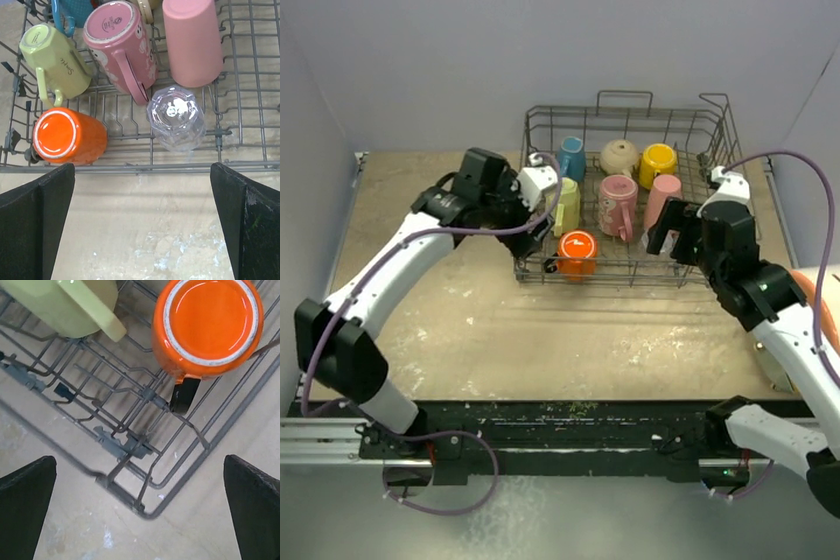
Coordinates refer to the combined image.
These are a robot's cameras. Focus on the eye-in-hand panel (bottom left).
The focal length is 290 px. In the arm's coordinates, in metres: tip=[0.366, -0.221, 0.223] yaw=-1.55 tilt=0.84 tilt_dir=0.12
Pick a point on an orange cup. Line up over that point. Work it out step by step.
Orange cup: at (210, 319)
Spot straight below the gripper: (163, 434)
Error right in the picture ≈ 0.042 m
Error up in the picture ≈ 0.095 m
Picture right, in the arm's axes = (cos(yaw), sin(yaw)) = (cos(-1.55), sin(-1.55)) = (0.021, -1.000)
Picture up, in the arm's axes = (-sin(yaw), cos(yaw)) = (1.000, 0.021)
Move = error right × picture right + error up × picture up = 0.042 × (0.021, -1.000) + 0.095 × (1.000, 0.021) = (0.096, -0.040) m
New position = tip + move = (0.366, -0.221) + (0.096, -0.040) = (0.462, -0.261) m
Distance to move = √(0.096² + (-0.040)²) = 0.104 m
Lined up to begin with (within 0.02 m)? 0.104 ≥ 0.02, so no
